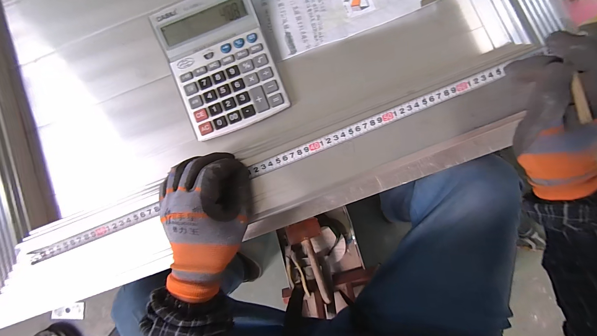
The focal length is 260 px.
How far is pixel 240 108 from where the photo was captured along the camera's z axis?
37.5 centimetres

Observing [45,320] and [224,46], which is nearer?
[224,46]

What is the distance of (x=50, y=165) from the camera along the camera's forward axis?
41.8cm

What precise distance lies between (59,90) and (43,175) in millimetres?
151

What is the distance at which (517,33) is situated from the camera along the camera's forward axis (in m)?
0.35

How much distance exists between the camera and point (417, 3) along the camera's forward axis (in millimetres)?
383

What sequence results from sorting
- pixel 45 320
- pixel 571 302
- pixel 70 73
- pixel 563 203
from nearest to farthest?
pixel 563 203
pixel 571 302
pixel 70 73
pixel 45 320

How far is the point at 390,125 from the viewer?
332 millimetres

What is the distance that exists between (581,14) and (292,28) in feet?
3.77

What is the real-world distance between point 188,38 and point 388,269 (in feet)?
1.62

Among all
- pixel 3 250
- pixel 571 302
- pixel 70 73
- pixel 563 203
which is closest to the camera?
pixel 563 203

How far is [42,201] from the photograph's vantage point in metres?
0.39

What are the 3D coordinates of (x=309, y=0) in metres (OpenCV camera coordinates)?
(0.017, -0.258, 0.402)

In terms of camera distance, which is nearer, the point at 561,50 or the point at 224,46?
the point at 561,50

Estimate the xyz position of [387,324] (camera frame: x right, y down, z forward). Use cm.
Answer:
(13.9, 24.5, 41.0)

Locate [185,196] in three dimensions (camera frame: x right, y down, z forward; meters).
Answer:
(-0.121, 0.030, 0.281)

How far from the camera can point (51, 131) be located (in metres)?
0.43

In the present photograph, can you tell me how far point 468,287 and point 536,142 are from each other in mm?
256

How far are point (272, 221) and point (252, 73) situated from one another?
226 millimetres

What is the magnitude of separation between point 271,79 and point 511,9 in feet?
1.12

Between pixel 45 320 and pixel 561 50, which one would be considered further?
pixel 45 320

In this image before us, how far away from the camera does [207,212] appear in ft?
0.90
